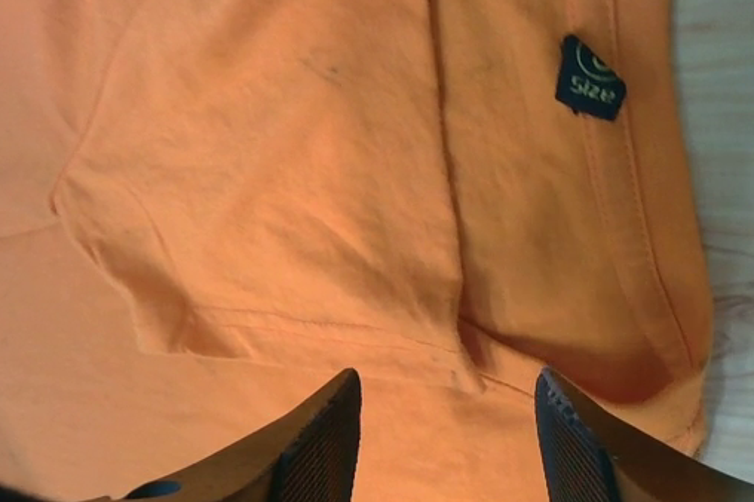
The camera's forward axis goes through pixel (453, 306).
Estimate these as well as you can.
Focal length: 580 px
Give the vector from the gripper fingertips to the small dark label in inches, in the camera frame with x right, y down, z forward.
1.3, -2.7, -0.8
